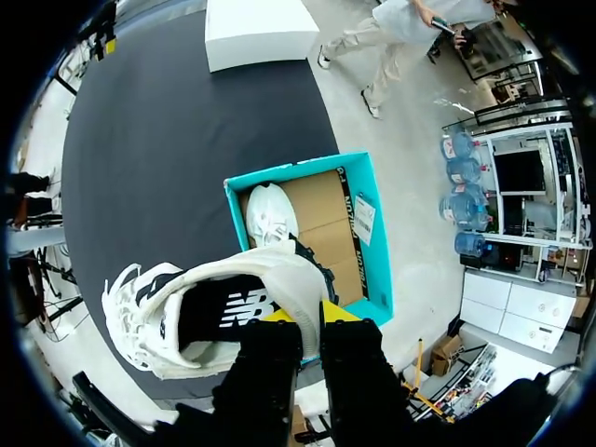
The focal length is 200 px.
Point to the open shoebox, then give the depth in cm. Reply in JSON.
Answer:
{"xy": [359, 233], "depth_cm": 49.4}

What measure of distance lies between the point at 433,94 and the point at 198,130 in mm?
2808

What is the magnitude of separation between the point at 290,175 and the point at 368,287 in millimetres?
368

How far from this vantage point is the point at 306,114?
18.92 inches

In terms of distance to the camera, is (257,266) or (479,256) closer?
(257,266)

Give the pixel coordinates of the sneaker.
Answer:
[204,313]

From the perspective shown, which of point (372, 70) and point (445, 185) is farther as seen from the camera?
point (445, 185)

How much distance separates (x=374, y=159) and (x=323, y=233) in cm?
121.5

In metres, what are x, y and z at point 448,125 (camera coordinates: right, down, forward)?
(1.784, -1.362, 1.826)

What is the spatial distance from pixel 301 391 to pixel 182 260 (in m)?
1.79

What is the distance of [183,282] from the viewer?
10.2 centimetres

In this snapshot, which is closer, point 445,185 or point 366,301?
point 366,301

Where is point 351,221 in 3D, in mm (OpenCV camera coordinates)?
(107, -22, 519)

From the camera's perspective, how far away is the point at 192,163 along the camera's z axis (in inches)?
15.70

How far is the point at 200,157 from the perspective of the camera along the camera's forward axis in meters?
0.40

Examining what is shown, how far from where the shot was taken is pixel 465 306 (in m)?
2.14

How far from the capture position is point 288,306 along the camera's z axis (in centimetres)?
9.5

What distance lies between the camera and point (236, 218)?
304 mm

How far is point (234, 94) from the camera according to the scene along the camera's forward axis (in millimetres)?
411
